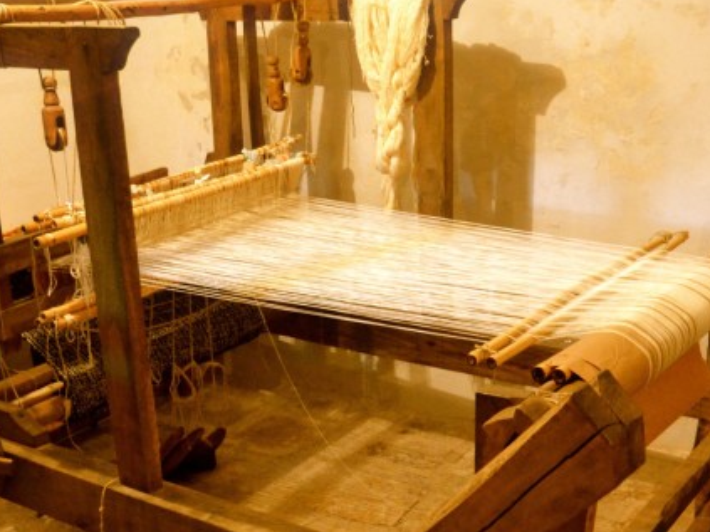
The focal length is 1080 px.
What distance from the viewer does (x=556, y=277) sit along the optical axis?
254 centimetres

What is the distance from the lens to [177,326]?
3445 millimetres

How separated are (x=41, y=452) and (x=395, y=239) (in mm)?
1106

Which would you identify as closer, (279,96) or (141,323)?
(141,323)

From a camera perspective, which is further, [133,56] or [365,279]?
[133,56]

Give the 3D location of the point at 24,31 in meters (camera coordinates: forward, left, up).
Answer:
(2.28, 0.69, 0.49)

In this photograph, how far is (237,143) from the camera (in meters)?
3.76

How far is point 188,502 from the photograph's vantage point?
247 cm

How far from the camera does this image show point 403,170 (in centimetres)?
356

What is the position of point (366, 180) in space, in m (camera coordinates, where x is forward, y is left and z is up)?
(4.23, -0.04, 0.33)

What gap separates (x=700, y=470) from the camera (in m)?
2.77

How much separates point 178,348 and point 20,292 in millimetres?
630

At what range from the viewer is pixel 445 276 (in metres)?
2.65

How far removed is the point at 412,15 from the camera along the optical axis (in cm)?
336

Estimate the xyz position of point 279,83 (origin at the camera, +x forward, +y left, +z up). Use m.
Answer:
(3.41, 0.24, 0.56)

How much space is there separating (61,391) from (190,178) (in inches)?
30.1

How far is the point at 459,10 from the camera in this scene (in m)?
3.70

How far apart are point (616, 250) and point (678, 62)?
102cm

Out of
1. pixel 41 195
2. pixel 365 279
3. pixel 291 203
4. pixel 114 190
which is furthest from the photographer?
pixel 41 195

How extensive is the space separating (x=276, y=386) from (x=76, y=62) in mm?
2576

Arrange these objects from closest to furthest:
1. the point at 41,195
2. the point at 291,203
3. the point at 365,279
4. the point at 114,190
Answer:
the point at 114,190
the point at 365,279
the point at 291,203
the point at 41,195

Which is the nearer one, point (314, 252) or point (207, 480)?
point (314, 252)

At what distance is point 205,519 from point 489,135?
2.01 meters
